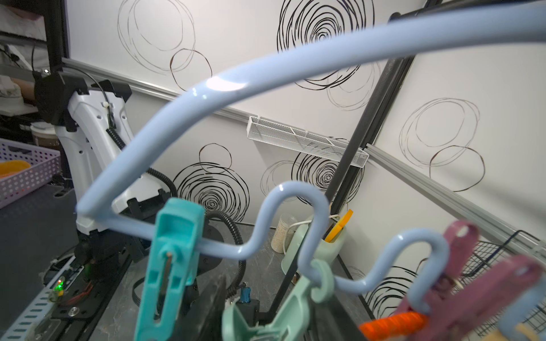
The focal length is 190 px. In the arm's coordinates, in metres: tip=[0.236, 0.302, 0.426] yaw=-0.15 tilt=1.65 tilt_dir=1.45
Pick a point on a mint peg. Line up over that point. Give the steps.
Mint peg: at (289, 307)
Going straight down, the gripper lands at: (268, 278)
Offset right in the image ≈ 0.012 m
Offset up in the image ≈ -0.006 m
Image right, in the arm's axes = (cos(yaw), sin(yaw)) = (cos(-0.15), sin(-0.15)) = (0.989, -0.149)
Image up, in the arm's axes = (-sin(yaw), cos(yaw)) = (0.149, 0.989)
Move = offset right × image right + offset up × image up = 0.012 × (0.989, -0.149) + (-0.006) × (0.149, 0.989) = (0.011, -0.008) m
Target = tip + move = (0.236, 0.302) + (0.011, -0.008) = (0.247, 0.294) m
Length of the move = √(0.011² + (-0.008)²) = 0.014 m
Lined up before the move (within 0.02 m)? 0.014 < 0.02, so yes
